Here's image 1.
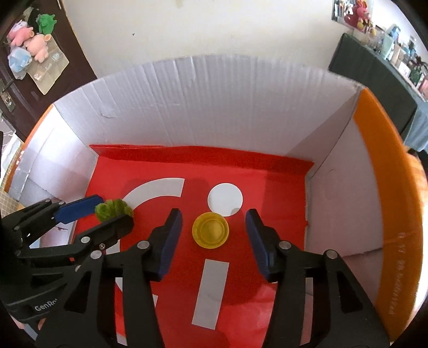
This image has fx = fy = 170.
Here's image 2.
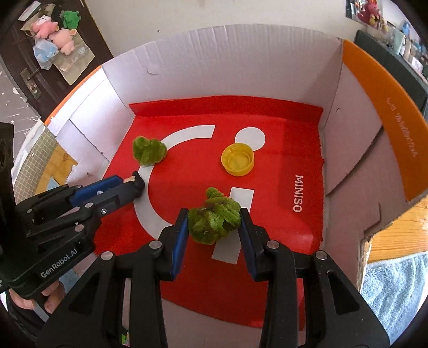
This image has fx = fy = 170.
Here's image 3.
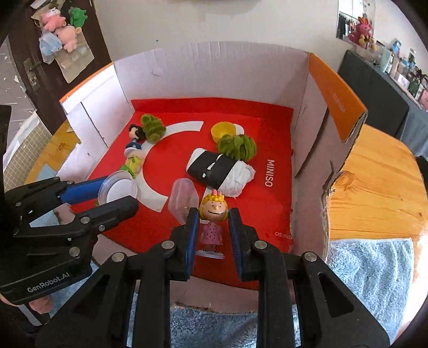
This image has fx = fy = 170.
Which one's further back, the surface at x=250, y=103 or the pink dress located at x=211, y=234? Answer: The surface at x=250, y=103.
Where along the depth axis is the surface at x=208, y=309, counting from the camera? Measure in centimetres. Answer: About 6.2 centimeters from the camera.
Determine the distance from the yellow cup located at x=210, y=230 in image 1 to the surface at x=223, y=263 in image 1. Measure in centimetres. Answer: Just about 3.1 centimeters.
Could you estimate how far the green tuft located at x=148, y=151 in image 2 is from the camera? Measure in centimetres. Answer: Around 16.1 centimeters.
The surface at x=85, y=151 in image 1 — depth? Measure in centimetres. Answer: 17.6 centimeters from the camera.
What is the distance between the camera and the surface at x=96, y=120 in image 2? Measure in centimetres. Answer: Around 17.3 centimeters.
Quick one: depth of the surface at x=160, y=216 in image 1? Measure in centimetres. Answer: Maybe 15.1 centimeters.
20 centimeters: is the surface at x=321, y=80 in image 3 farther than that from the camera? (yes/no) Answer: no
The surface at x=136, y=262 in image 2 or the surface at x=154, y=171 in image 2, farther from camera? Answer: It's the surface at x=154, y=171 in image 2.
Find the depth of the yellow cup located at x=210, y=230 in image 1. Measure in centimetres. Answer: About 13.2 centimeters from the camera.
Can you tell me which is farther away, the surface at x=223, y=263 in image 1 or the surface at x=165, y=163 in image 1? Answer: I think the surface at x=165, y=163 in image 1.
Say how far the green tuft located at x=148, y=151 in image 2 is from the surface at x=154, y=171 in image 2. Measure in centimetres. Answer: Around 2.5 centimeters.
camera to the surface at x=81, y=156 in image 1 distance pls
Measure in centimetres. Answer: About 16.9 centimeters from the camera.
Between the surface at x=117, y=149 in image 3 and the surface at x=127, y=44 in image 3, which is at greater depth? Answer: The surface at x=127, y=44 in image 3 sits farther back.
